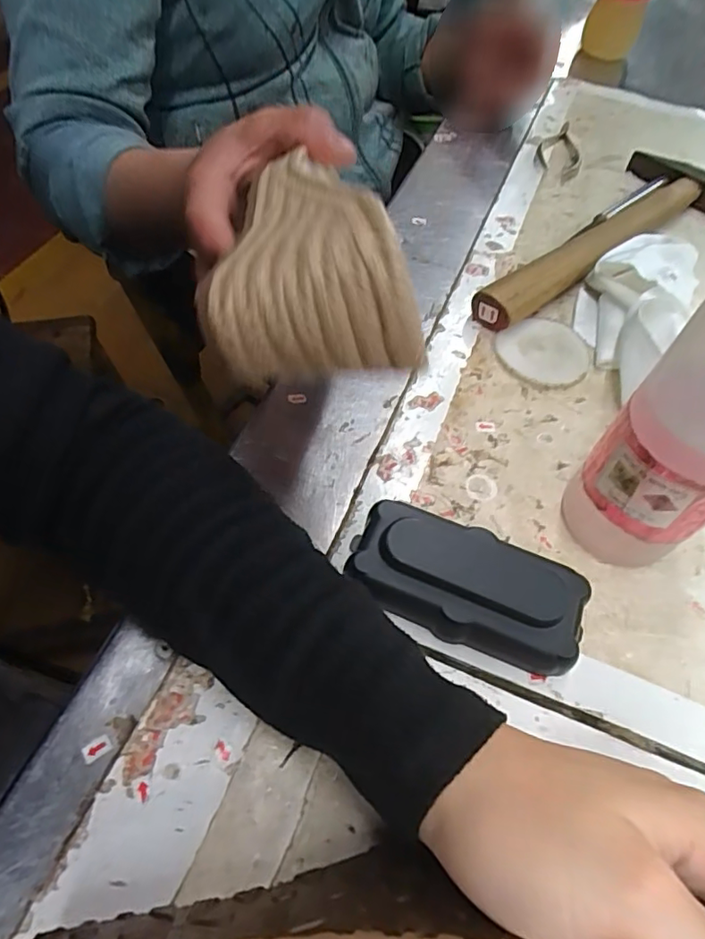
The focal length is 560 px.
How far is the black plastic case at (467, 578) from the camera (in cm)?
25.8
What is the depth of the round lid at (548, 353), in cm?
35.6
